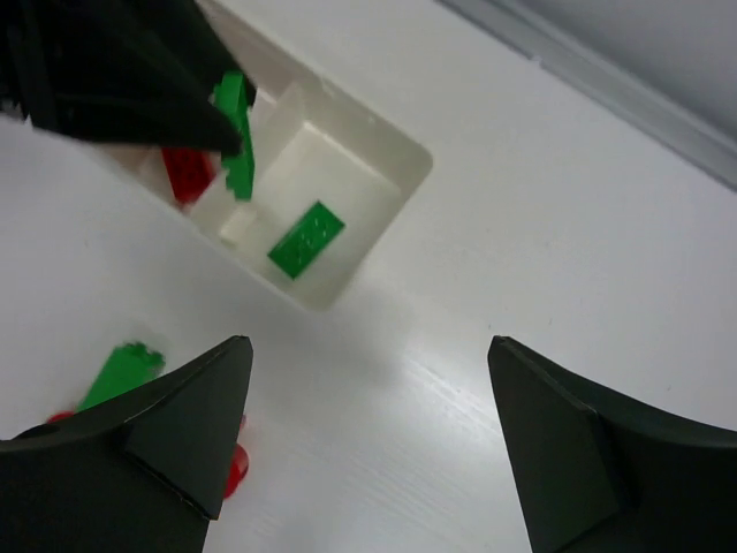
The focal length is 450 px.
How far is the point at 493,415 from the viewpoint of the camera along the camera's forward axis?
1.260 ft

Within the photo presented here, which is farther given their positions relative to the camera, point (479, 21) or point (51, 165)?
point (479, 21)

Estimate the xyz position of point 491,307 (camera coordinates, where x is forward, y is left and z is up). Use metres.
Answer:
(0.393, -0.099, -0.022)

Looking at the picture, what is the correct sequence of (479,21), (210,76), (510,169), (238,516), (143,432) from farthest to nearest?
(479,21), (510,169), (238,516), (210,76), (143,432)

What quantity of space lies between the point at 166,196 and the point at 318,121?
0.143m

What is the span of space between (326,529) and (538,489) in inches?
12.31

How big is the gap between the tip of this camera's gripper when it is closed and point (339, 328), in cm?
23.8

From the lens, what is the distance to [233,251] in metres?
0.383

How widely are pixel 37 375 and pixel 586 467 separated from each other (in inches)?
16.84

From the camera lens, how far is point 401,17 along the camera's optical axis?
1.362ft

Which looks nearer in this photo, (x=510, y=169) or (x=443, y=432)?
(x=443, y=432)

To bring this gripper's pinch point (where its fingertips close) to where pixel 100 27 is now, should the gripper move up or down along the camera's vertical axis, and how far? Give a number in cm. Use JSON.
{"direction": "up", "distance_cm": 11.6}

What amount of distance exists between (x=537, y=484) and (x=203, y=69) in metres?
0.236

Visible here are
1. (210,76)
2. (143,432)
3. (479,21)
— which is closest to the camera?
(143,432)

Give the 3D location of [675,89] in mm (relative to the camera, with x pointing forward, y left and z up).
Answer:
(435, -290, 187)

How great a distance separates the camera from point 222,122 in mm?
216

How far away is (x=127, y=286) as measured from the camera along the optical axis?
37.8 cm

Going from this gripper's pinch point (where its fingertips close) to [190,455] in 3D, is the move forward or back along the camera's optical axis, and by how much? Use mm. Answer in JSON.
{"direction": "back", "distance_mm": 50}

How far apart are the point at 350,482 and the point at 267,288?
0.574 ft

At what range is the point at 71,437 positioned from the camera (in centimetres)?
6.9

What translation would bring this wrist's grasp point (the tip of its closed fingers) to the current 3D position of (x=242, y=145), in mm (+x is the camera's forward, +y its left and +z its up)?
(82, 66, 91)

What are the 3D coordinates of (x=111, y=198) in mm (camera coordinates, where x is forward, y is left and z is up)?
(384, 227, 71)

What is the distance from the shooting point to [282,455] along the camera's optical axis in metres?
0.371

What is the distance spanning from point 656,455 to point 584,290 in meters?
0.367

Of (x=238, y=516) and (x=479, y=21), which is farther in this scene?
(x=479, y=21)

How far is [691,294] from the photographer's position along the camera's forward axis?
40.4 cm

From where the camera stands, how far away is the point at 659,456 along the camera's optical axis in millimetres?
62
